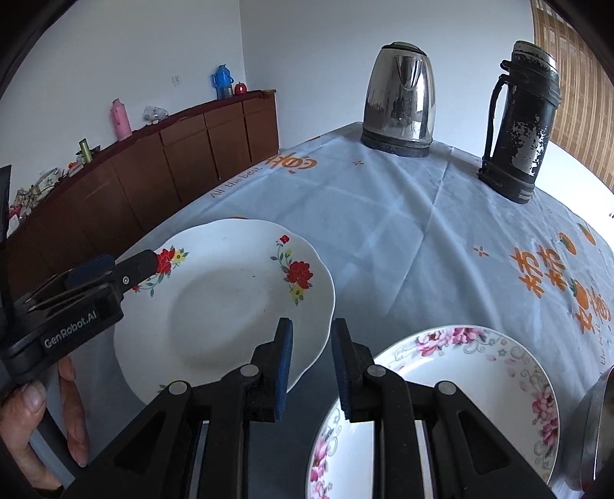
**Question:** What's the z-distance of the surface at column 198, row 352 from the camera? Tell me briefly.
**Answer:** About 15.5cm from the camera.

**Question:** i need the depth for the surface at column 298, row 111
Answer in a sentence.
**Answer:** That's 189.5cm.

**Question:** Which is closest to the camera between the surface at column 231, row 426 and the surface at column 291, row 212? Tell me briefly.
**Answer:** The surface at column 231, row 426, I think.

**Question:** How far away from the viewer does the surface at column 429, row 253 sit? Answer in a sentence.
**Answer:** That's 22.4cm.

